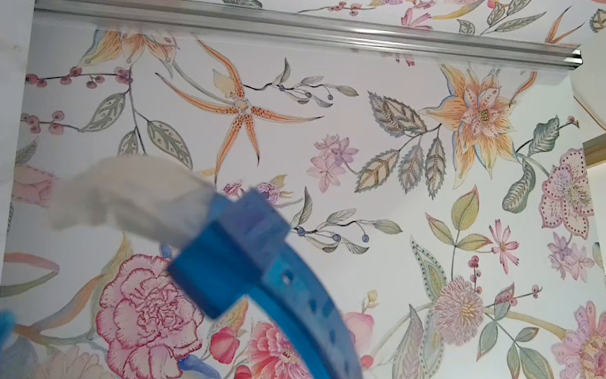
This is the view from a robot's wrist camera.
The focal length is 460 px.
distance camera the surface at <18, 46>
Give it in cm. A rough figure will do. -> 60 cm
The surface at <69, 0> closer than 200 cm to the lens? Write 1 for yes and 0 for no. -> 1
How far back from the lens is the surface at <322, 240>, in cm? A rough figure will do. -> 73 cm
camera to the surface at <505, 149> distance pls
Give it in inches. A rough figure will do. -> 32 in
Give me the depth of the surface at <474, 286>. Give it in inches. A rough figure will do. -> 30 in
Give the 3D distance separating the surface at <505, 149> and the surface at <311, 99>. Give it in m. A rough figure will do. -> 0.38 m
